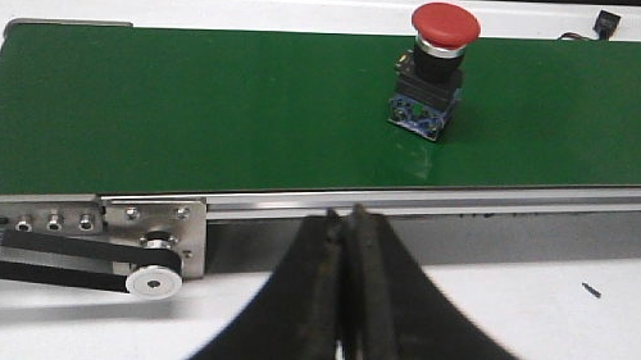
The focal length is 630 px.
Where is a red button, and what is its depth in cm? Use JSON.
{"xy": [449, 27], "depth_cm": 35.9}
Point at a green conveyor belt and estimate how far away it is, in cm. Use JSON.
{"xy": [87, 108], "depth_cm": 36.7}
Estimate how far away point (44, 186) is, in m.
0.318
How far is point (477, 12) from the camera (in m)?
0.648
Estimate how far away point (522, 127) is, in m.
0.408
